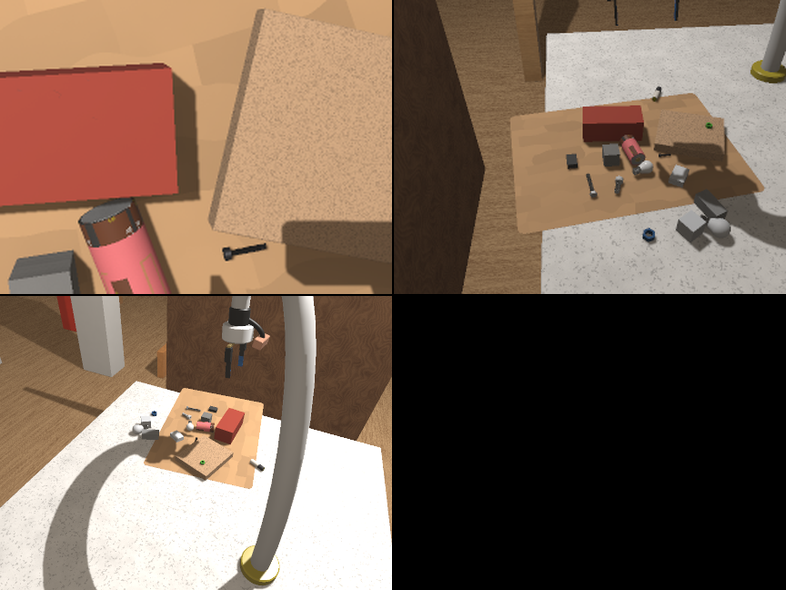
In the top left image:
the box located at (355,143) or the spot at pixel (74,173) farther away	the box located at (355,143)
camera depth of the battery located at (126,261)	32 cm
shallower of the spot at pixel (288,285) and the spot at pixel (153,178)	the spot at pixel (153,178)
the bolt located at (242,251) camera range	36 cm
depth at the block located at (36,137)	29 cm
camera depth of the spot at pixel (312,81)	33 cm
